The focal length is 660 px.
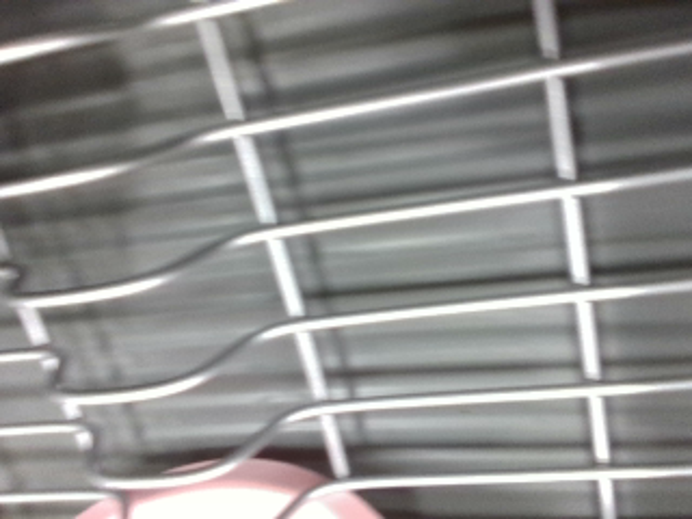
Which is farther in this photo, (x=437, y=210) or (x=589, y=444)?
(x=589, y=444)

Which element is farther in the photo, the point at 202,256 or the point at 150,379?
the point at 150,379

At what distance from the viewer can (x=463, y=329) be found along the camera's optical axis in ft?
0.691

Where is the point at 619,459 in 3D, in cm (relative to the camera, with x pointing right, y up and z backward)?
(8.5, -6.6, -21.7)

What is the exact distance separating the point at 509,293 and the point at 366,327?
4.8cm

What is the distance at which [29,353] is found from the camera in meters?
0.220

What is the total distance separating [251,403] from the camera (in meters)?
0.241

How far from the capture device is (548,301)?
188mm

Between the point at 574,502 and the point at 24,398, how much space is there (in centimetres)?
20.9

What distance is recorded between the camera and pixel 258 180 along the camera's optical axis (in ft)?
0.617

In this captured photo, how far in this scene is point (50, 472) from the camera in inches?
10.94

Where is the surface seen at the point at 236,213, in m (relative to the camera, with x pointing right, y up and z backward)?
(-0.039, 0.015, -0.212)

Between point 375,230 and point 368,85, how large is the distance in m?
0.043

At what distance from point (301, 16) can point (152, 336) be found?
0.408 ft

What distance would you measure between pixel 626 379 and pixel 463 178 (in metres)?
0.076

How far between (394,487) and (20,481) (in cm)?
16.3

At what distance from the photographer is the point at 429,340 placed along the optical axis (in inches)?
8.46

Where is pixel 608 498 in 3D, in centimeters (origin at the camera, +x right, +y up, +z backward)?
(8.0, -7.6, -21.2)

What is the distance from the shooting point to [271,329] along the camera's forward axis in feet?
0.656

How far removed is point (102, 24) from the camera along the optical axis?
0.158m

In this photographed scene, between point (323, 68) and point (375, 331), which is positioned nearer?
point (323, 68)
